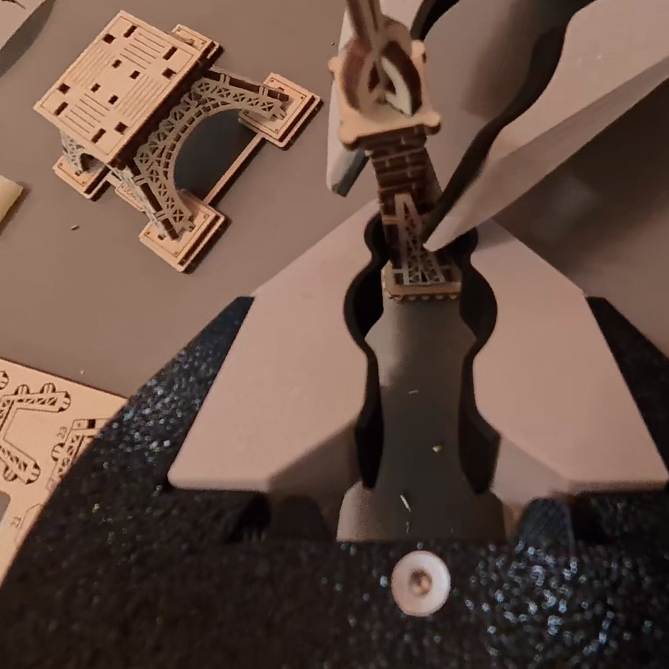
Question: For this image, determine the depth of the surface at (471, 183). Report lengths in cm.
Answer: around 8.4 cm

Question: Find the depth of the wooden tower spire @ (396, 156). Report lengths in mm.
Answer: around 80 mm

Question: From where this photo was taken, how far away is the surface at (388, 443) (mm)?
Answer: around 151 mm

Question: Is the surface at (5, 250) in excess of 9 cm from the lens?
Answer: yes

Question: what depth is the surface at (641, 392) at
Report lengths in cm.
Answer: around 7.0 cm

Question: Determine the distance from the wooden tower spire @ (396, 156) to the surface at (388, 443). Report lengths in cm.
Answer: around 9.5 cm

